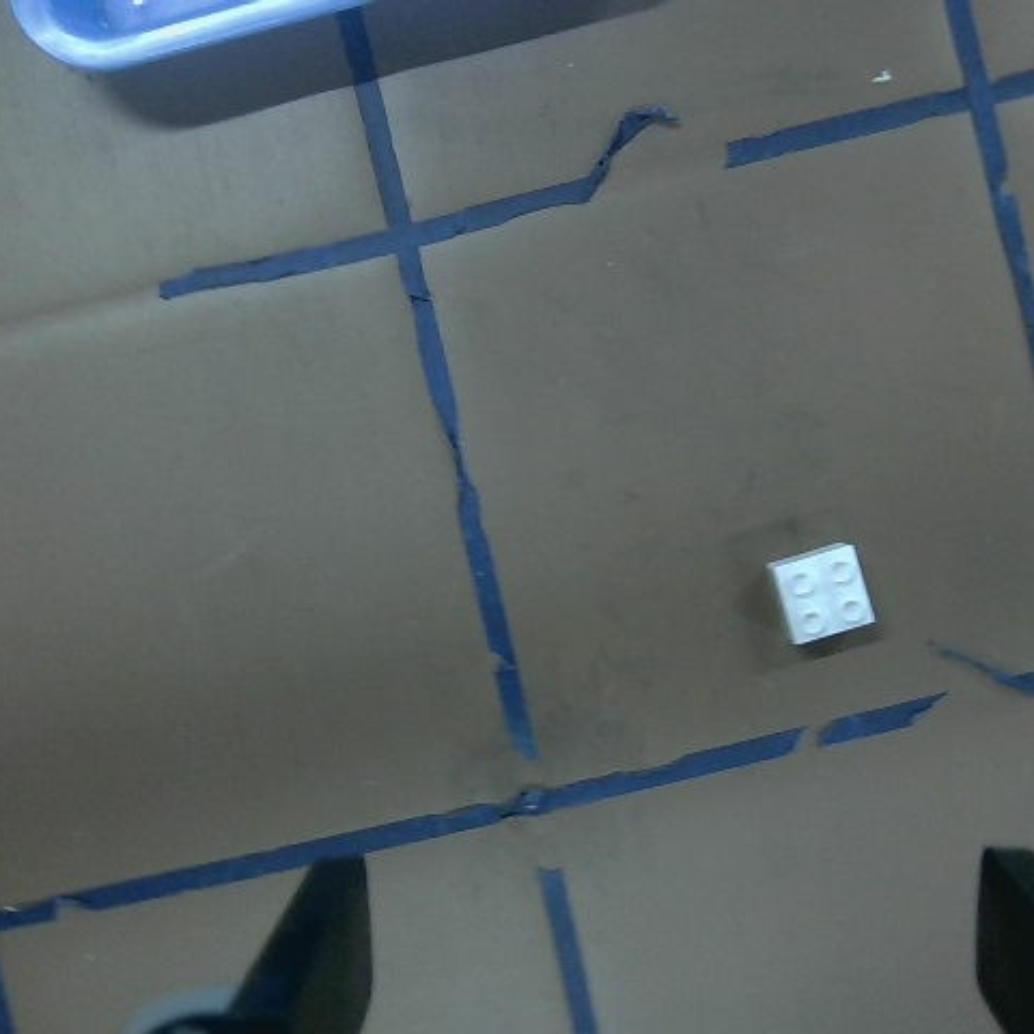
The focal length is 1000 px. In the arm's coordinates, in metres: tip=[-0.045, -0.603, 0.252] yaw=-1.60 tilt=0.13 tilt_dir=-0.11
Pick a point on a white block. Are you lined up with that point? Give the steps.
White block: pixel (821, 593)
Where the gripper would land: (621, 667)
Offset right in the picture ~ 0.078 m
Offset up in the picture ~ 0.029 m
Picture right, in the arm's axes = (cos(yaw), sin(yaw)) = (cos(-1.60), sin(-1.60)) = (-0.029, -1.000)
Picture up, in the arm's axes = (-sin(yaw), cos(yaw)) = (1.000, -0.029)
Move = offset right * picture right + offset up * picture up = 0.078 * (-0.029, -1.000) + 0.029 * (1.000, -0.029) = (0.027, -0.079) m
New position = tip + move = (-0.045, -0.603) + (0.027, -0.079) = (-0.018, -0.682) m
Length of the move = sqrt(0.027**2 + (-0.079)**2) = 0.083 m
Lined up (within 0.02 m)? 0.083 >= 0.02, so no
